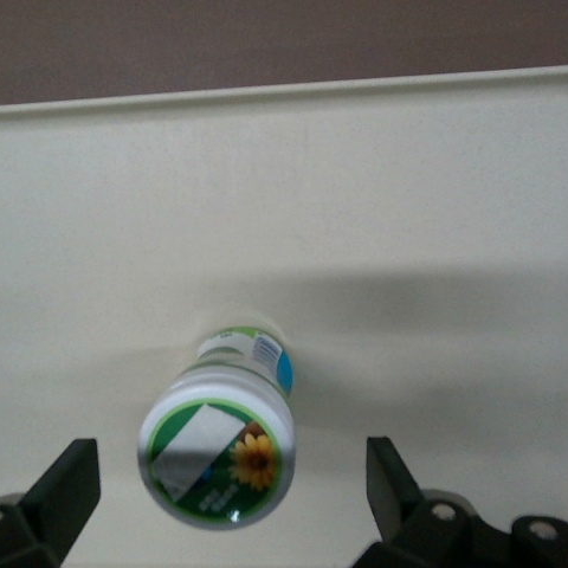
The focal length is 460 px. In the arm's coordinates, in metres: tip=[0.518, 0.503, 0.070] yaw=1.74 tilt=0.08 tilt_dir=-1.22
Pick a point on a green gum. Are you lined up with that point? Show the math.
Green gum: pixel (220, 445)
Where the gripper would land: (234, 441)
Gap right in the image ≈ -0.004 m
Gap up in the image ≈ 0.001 m
Image right, in the arm's axes = (cos(yaw), sin(yaw)) = (cos(1.74), sin(1.74)) = (-0.168, 0.986)
Image up, in the arm's axes = (-sin(yaw), cos(yaw)) = (-0.986, -0.168)
Move = gap right × image right + gap up × image up = -0.004 × (-0.168, 0.986) + 0.001 × (-0.986, -0.168) = (0.000, -0.004) m
Goal = tip + move = (0.518, 0.503) + (0.000, -0.004) = (0.518, 0.499) m
Distance to move = √(0.000² + (-0.004)²) = 0.004 m
Lined up (within 0.02 m)? 0.004 < 0.02, so yes
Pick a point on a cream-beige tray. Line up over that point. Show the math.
Cream-beige tray: pixel (449, 178)
Where the gripper would land: (234, 441)
Gap right in the image ≈ 0.093 m
Gap up in the image ≈ 0.092 m
Image right, in the arm's axes = (cos(yaw), sin(yaw)) = (cos(1.74), sin(1.74)) = (-0.168, 0.986)
Image up, in the arm's axes = (-sin(yaw), cos(yaw)) = (-0.986, -0.168)
Move = gap right × image right + gap up × image up = 0.093 × (-0.168, 0.986) + 0.092 × (-0.986, -0.168) = (-0.106, 0.076) m
Goal = tip + move = (0.518, 0.503) + (-0.106, 0.076) = (0.412, 0.579) m
Distance to move = √((-0.106)² + 0.076²) = 0.130 m
Lined up to begin with (within 0.02 m)? 0.130 ≥ 0.02, so no
